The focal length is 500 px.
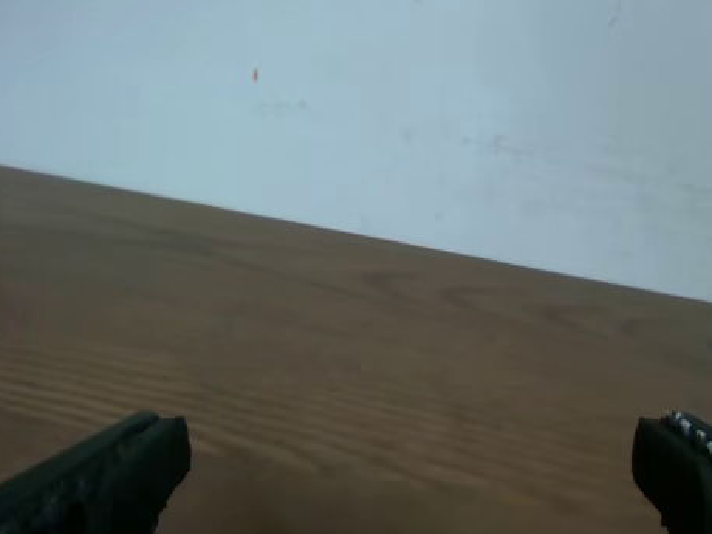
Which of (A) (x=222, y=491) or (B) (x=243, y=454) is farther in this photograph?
(B) (x=243, y=454)

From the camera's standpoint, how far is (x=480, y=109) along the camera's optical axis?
545 millimetres

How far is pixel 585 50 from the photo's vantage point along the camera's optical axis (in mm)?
501

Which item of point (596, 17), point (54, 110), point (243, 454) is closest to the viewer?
point (243, 454)

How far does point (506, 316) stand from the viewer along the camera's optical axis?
51.9 centimetres

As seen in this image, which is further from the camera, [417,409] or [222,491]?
[417,409]

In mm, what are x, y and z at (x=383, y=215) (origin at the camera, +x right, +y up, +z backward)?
(35, 63, -620)

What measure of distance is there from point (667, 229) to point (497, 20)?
0.32m

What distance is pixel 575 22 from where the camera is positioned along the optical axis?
0.49 m

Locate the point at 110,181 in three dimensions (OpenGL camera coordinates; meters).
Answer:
(-0.299, 0.105, -0.653)

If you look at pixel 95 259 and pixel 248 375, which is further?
pixel 95 259

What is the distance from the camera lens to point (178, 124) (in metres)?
0.61

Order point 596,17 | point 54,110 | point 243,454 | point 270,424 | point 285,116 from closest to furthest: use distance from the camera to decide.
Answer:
point 243,454 < point 270,424 < point 596,17 < point 285,116 < point 54,110

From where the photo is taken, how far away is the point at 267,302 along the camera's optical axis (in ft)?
1.60

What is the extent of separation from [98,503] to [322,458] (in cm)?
28.3

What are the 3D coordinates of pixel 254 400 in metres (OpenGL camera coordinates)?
(-0.073, -0.097, -0.378)

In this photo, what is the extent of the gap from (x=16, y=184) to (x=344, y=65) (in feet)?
1.33

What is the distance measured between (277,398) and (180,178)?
36.1 centimetres

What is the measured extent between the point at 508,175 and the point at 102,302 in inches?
17.08

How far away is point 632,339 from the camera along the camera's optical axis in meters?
0.51

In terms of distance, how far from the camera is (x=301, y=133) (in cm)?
58.9

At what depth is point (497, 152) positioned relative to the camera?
0.56 metres

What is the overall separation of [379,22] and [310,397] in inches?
15.06
